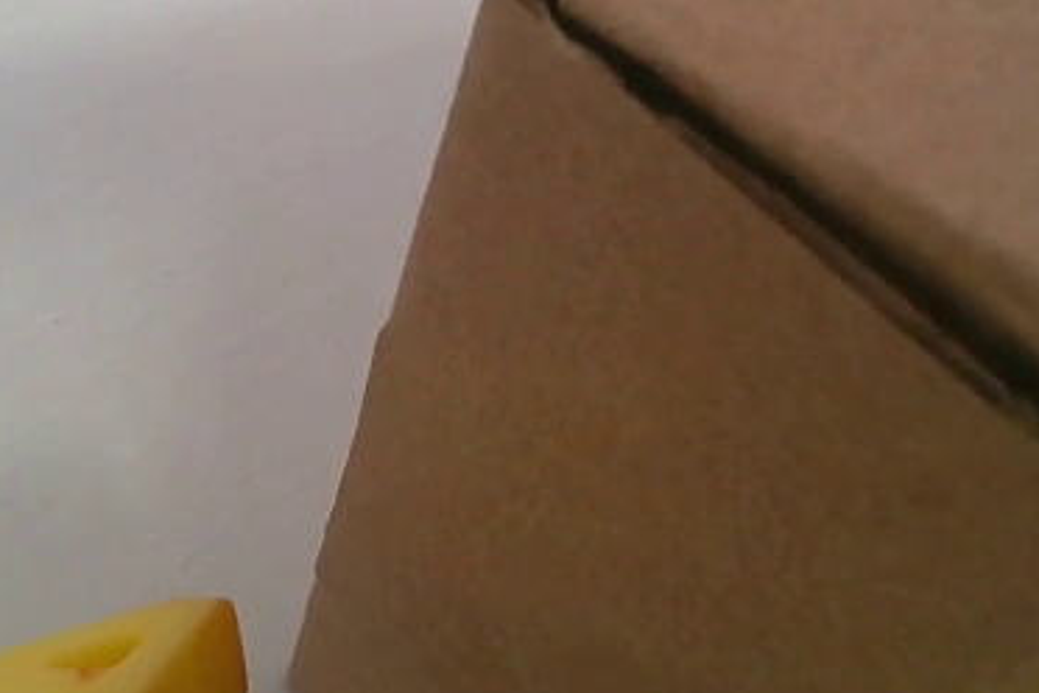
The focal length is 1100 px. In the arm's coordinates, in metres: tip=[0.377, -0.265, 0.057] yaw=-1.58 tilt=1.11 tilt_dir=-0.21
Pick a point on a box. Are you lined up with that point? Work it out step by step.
Box: at (900, 264)
Going straight down, the gripper lands at: (563, 649)
Error right in the picture ≈ -0.007 m, ignoring height (the point only appears right of the landing spot because of the viewpoint)
Error up in the picture ≈ 0.001 m
Picture right, in the arm's axes = (cos(yaw), sin(yaw)) = (cos(-1.58), sin(-1.58)) = (-0.009, -1.000)
Picture up, in the arm's axes = (-sin(yaw), cos(yaw)) = (1.000, -0.009)
Move = error right × picture right + error up × picture up = -0.007 × (-0.009, -1.000) + 0.001 × (1.000, -0.009) = (0.001, 0.007) m
Target = tip + move = (0.377, -0.265) + (0.001, 0.007) = (0.378, -0.258) m
Length of the move = √(0.001² + 0.007²) = 0.007 m
Lined up (within 0.02 m)? 0.007 < 0.02, so yes
